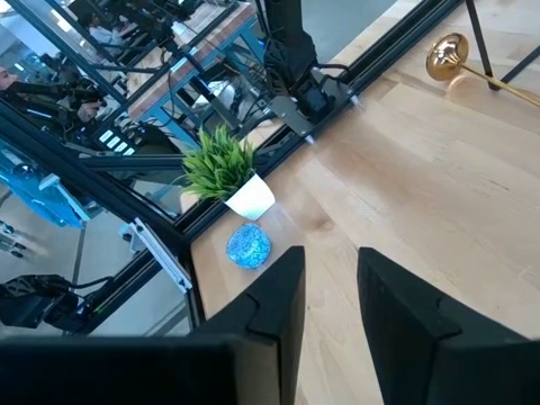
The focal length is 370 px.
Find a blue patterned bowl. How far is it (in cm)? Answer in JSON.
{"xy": [249, 243], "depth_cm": 51.7}
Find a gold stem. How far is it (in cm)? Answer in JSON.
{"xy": [533, 100], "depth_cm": 42.6}
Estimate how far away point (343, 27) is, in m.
2.94
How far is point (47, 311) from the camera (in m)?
0.65
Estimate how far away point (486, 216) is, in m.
0.38
